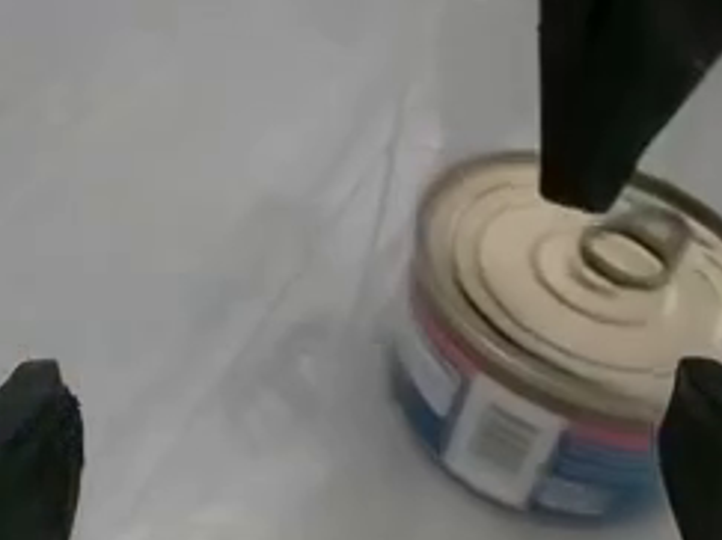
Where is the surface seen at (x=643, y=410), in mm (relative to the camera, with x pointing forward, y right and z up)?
(202, 57, -29)

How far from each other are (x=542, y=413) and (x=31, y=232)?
156mm

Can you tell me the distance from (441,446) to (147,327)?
8.4 cm

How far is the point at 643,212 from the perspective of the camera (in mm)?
251

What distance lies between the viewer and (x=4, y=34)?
0.352 metres

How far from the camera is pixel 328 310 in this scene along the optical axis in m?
0.272

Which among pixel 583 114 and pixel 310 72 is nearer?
pixel 583 114

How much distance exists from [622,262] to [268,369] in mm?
92

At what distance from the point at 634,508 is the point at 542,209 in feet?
0.244

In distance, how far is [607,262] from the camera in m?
0.232

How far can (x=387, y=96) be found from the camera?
36.9 cm

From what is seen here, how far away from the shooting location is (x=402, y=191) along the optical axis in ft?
1.063

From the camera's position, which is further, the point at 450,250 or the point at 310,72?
the point at 310,72

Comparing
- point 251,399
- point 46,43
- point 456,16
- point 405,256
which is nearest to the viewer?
point 251,399

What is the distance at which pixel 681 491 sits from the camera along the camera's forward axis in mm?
104

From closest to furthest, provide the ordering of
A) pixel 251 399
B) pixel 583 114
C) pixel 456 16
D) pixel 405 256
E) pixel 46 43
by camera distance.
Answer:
pixel 583 114 → pixel 251 399 → pixel 405 256 → pixel 46 43 → pixel 456 16

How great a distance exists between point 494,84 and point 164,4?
0.140 metres

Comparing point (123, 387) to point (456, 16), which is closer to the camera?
point (123, 387)

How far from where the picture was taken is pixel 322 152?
33.2 cm

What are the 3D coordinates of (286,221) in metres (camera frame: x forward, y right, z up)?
(0.300, -0.024, 0.015)

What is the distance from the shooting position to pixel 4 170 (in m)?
0.292

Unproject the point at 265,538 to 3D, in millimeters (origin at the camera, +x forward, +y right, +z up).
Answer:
(213, -21, -59)

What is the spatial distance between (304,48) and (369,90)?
36 millimetres
